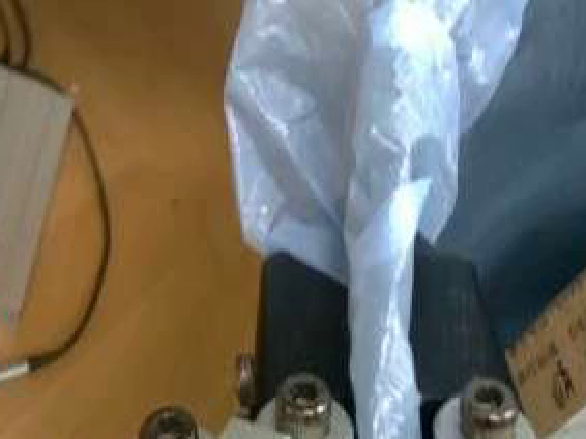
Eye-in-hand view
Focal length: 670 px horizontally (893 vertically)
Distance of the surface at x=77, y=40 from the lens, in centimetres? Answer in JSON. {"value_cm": 101.4}
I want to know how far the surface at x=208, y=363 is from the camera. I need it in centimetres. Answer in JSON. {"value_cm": 91.3}
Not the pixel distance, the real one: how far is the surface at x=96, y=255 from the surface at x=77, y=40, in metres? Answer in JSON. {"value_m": 0.272}
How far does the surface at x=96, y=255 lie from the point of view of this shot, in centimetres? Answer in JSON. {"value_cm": 89.8}
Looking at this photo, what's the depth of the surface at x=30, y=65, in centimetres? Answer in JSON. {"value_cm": 96.2}
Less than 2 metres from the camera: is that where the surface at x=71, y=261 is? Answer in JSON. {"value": true}
